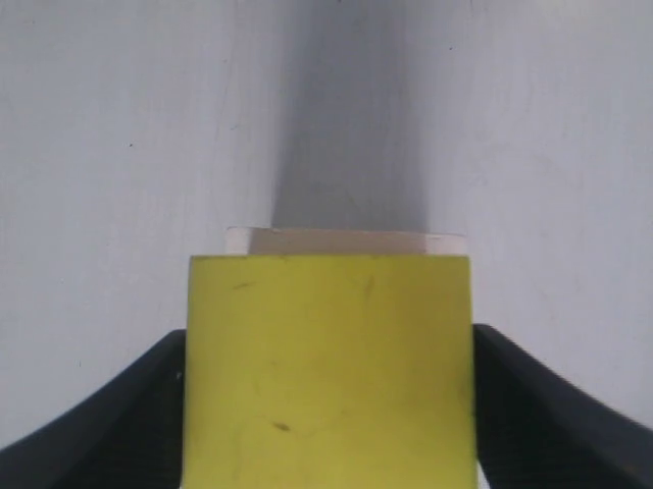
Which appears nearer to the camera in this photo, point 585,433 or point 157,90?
point 585,433

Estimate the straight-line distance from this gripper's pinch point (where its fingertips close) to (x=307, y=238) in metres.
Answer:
0.060

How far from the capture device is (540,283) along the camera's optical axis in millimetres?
242

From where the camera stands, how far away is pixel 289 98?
25.9 cm

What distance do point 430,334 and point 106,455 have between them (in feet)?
0.210

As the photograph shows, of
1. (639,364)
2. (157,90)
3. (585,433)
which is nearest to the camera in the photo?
(585,433)

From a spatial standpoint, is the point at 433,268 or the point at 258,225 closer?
the point at 433,268

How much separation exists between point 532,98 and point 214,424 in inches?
8.69

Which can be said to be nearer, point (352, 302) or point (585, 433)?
point (585, 433)

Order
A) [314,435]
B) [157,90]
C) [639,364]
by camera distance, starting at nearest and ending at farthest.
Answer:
[314,435]
[639,364]
[157,90]

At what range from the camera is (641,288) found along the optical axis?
0.783 ft

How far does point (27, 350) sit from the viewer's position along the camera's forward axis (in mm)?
253

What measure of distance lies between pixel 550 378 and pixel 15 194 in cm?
26.7

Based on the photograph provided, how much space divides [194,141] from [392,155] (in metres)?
0.102

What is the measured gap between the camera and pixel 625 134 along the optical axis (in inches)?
9.72

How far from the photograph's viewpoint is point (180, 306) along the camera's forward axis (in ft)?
0.822

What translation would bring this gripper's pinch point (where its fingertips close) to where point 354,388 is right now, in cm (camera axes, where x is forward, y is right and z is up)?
(-1.7, 0.4, 0.0)

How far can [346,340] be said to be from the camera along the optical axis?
104 mm

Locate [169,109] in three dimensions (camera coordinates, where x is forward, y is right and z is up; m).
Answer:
(0.262, -0.080, 0.060)

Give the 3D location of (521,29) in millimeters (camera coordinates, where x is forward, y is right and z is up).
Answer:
(256, 99, 99)

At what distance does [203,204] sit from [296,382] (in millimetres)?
168

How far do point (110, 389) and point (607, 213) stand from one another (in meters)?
0.235

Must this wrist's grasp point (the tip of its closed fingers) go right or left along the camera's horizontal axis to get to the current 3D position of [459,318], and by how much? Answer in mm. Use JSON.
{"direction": "right", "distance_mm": 27}

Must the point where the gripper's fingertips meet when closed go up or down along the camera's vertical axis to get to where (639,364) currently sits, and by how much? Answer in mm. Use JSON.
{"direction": "down", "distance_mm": 31}

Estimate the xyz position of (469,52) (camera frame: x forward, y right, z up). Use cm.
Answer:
(25.6, 7.3, 8.7)

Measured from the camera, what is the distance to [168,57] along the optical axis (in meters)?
0.266

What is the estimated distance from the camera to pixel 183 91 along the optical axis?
0.863ft
